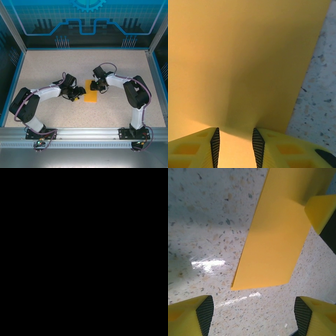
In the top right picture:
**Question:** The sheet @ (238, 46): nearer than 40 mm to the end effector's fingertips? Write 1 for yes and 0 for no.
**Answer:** 0

